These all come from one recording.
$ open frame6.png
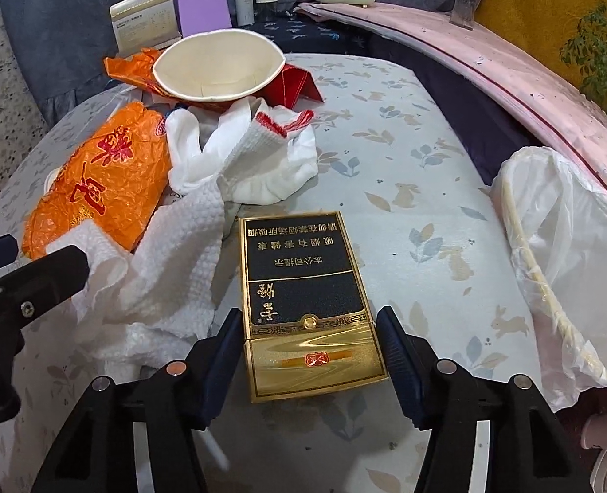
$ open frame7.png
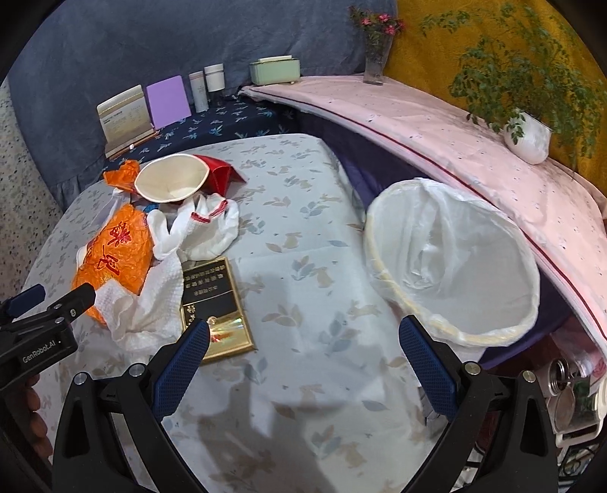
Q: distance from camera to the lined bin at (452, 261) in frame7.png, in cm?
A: About 35.3 cm.
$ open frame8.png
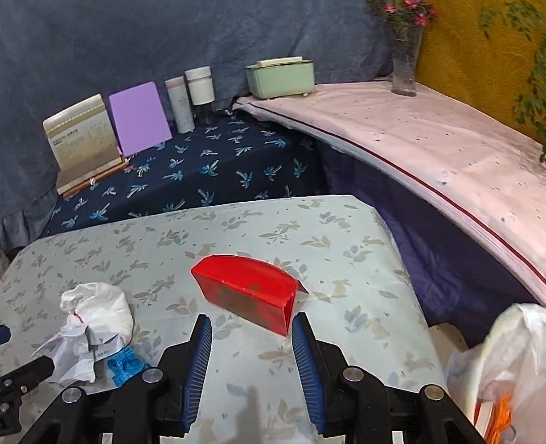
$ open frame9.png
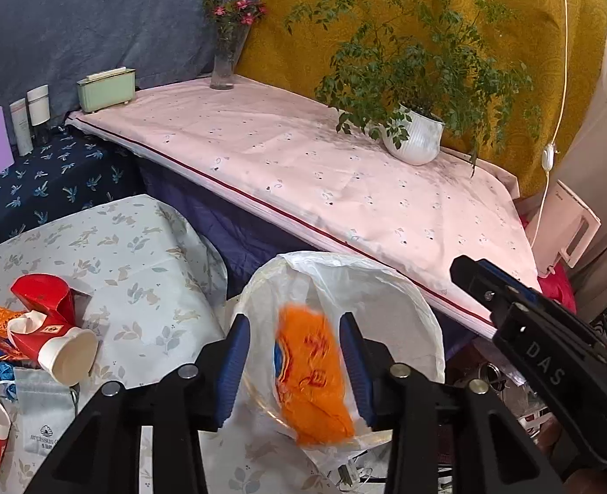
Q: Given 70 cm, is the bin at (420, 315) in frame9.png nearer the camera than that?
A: Yes.
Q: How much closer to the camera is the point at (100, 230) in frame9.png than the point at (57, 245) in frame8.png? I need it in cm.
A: 7.1 cm.
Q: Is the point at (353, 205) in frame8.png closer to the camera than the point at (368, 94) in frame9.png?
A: Yes.
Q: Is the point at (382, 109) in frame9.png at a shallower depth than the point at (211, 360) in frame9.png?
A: No.
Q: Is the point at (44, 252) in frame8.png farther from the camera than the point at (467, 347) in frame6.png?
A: Yes.
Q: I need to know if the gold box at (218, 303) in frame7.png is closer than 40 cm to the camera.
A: Yes.
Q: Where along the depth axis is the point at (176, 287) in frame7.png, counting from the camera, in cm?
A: About 18.2 cm.
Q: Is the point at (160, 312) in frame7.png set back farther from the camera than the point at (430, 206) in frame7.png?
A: No.
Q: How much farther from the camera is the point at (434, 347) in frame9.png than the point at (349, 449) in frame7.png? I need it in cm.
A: 16.1 cm.
